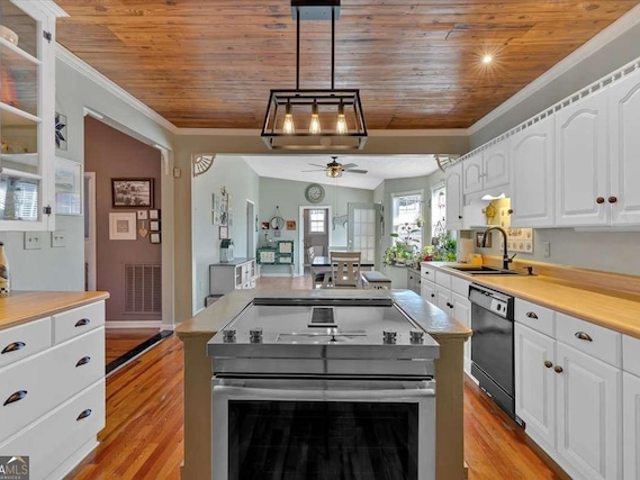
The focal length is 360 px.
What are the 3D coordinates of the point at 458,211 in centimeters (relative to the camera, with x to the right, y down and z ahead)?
(157, -32, 411)

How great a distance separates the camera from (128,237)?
4.67 m

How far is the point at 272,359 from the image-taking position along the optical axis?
1.30 metres

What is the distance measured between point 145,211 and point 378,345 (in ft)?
14.0

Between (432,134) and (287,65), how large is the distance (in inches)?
98.9

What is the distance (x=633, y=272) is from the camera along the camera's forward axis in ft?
7.06

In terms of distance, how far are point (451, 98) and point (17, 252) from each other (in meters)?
3.71

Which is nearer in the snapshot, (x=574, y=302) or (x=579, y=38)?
(x=574, y=302)

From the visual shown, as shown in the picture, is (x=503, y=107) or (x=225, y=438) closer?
(x=225, y=438)

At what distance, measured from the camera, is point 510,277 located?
299 centimetres

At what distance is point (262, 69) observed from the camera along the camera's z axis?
2879 millimetres

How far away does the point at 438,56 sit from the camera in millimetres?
2685

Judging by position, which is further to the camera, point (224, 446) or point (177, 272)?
point (177, 272)

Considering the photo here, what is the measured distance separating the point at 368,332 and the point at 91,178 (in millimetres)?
4640

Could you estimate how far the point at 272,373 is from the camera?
132 centimetres

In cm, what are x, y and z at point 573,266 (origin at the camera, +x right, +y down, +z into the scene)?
(186, 20, 267)

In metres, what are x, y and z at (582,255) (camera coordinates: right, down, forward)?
(1.88, 0.11, 2.60)

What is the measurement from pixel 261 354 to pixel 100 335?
4.27 ft

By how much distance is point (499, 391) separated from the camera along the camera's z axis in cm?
250

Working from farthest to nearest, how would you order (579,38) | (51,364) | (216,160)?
(216,160) > (579,38) > (51,364)

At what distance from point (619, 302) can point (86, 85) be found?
154 inches

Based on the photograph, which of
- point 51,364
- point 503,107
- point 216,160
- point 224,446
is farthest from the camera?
point 216,160

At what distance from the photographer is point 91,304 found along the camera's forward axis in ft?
6.36
